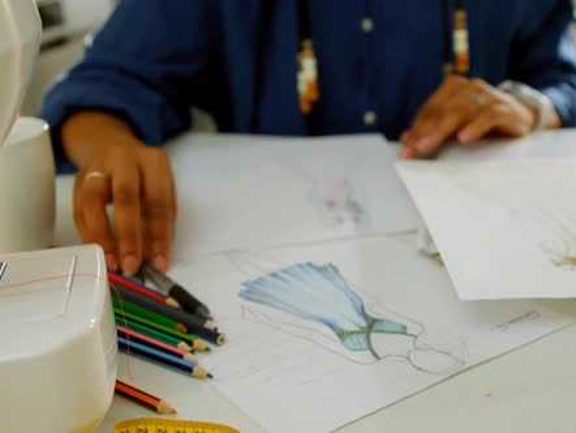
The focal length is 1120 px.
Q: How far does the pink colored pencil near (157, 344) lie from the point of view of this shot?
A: The scene depth at the pink colored pencil near (157, 344) is 32.5 inches.
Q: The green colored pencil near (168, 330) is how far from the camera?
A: The green colored pencil near (168, 330) is at a depth of 33.2 inches.
